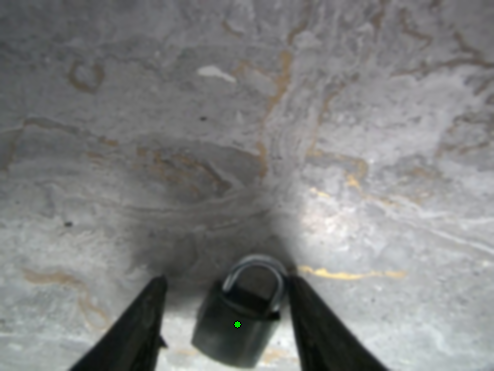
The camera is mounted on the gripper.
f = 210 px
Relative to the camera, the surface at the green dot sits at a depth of 9 cm.
